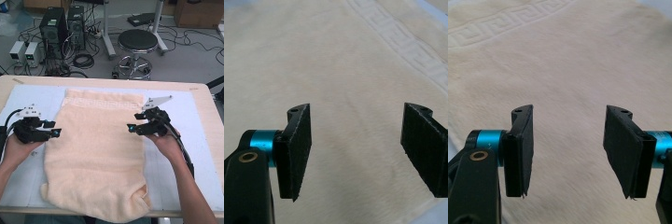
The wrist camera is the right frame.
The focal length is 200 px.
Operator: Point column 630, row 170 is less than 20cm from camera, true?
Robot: Yes.
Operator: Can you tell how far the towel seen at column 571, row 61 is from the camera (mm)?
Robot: 237
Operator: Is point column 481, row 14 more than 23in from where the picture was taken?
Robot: No.
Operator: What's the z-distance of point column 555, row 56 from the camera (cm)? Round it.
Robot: 24
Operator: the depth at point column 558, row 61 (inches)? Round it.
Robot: 9
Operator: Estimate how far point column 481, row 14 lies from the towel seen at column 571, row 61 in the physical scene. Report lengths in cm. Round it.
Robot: 15
